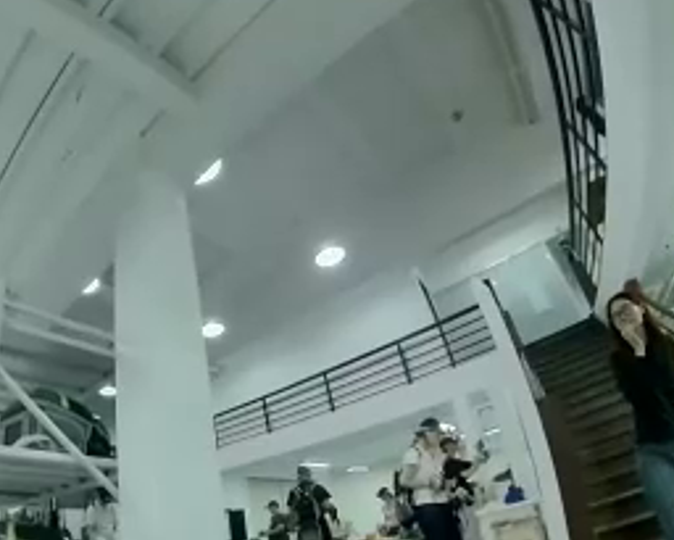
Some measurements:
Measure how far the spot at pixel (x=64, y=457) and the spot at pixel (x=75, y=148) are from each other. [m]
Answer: ~1.53 m
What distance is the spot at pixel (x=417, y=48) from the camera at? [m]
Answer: It's about 5.10 m away.
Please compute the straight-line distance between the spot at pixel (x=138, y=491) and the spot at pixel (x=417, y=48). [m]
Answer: The distance is about 5.58 m.
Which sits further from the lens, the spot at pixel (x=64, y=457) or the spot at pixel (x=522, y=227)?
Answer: It's the spot at pixel (x=522, y=227).
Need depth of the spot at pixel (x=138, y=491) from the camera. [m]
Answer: Depth: 0.94 m.
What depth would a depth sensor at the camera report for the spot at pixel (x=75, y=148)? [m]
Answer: Maybe 1.71 m.
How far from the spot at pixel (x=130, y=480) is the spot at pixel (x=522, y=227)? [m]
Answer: The distance is about 7.61 m.
